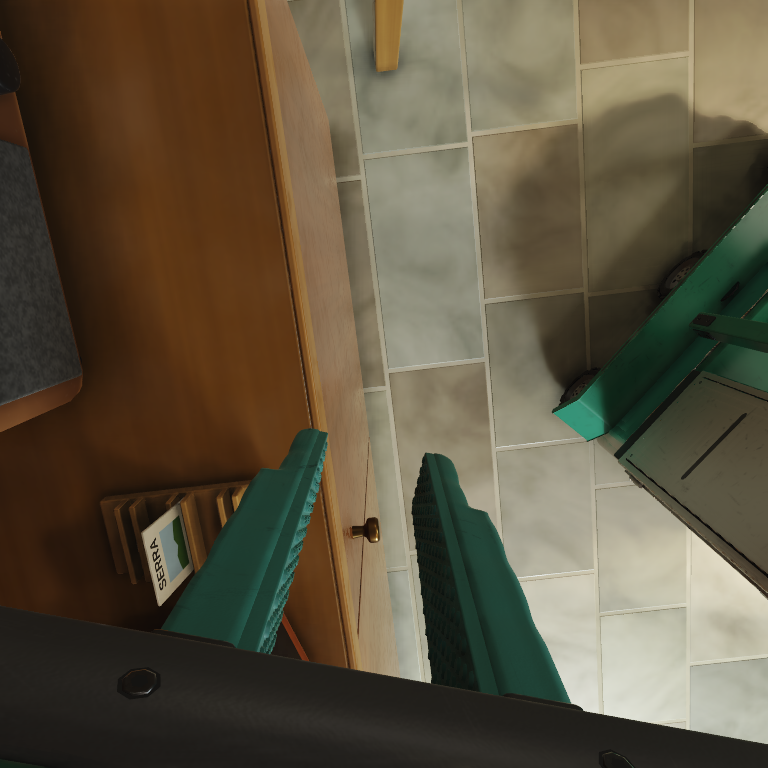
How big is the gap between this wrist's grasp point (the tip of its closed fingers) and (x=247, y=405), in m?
0.183

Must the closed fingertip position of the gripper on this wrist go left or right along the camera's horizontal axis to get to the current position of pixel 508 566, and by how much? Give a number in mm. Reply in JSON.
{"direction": "right", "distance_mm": 35}

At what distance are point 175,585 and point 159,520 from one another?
4.6 centimetres

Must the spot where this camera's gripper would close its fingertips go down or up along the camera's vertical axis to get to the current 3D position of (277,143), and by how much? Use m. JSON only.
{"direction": "up", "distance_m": 0.180}

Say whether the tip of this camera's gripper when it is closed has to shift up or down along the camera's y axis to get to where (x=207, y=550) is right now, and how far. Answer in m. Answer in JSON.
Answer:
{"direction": "down", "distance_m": 0.083}

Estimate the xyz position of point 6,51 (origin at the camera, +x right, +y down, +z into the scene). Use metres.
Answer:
(-0.190, -0.167, 0.271)

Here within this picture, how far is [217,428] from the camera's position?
1.208ft

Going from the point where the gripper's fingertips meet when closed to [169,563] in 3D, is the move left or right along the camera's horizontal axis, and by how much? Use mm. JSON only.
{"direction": "left", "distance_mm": 131}

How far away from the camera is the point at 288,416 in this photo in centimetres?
36.7

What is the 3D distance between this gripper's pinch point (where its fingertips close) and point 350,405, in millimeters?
465

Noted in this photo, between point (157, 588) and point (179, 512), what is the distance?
0.049 m

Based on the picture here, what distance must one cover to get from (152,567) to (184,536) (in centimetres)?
3.7

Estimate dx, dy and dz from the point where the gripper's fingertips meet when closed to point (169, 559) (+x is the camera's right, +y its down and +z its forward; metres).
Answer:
(-0.131, 0.078, 0.137)

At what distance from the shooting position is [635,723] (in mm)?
74

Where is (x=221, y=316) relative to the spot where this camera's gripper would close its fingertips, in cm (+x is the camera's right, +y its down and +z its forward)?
(-10.1, -7.7, 14.6)

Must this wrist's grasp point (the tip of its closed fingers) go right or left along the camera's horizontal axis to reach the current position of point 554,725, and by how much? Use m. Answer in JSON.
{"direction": "right", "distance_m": 0.027}

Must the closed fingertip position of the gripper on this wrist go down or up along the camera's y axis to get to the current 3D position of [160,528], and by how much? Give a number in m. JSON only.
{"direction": "down", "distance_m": 0.057}

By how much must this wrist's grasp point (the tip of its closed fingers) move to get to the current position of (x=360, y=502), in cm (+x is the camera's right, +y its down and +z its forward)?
(-2.3, 11.0, 44.5)

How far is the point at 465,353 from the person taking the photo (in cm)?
108.8

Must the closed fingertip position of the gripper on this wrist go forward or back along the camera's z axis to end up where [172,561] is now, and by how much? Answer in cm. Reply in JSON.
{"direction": "forward", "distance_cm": 14.0}
